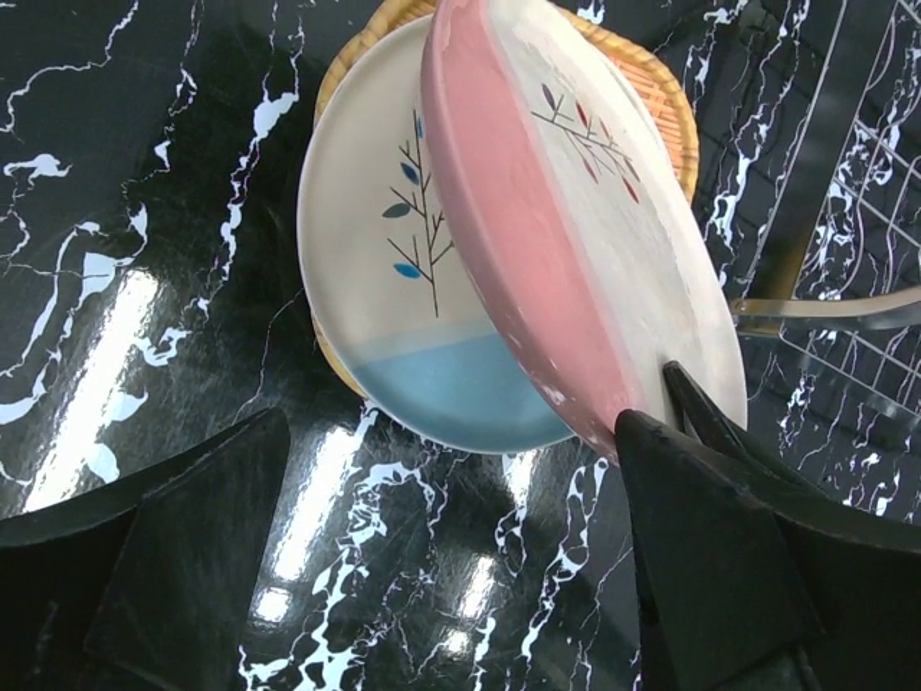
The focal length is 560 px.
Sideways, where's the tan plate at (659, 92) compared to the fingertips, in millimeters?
Right 108 mm.
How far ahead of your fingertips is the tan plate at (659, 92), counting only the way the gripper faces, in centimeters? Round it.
~22 cm.
